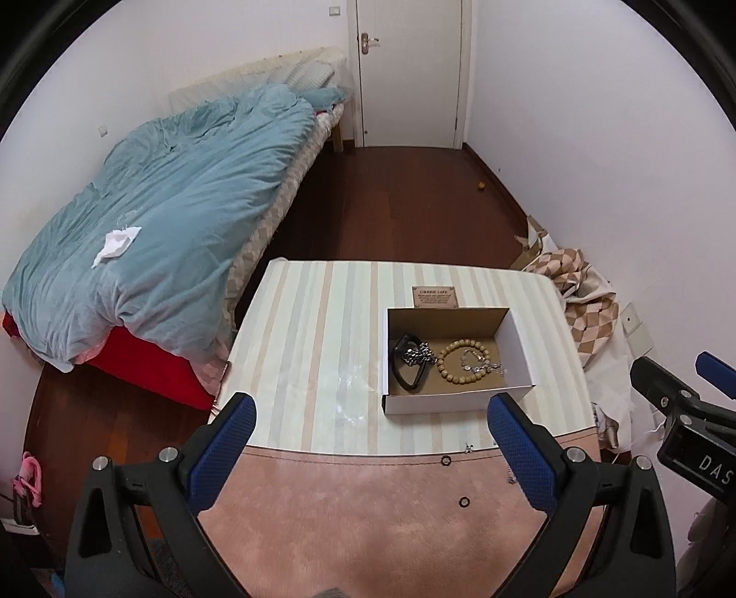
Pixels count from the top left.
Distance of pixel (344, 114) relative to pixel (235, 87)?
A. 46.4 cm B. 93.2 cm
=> B
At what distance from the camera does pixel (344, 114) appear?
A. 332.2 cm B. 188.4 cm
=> B
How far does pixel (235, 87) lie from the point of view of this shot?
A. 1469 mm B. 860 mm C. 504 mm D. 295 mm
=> A
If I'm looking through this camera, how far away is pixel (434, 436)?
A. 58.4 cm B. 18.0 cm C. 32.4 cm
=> C
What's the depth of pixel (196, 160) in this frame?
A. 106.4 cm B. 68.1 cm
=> B
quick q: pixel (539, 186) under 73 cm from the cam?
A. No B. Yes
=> A
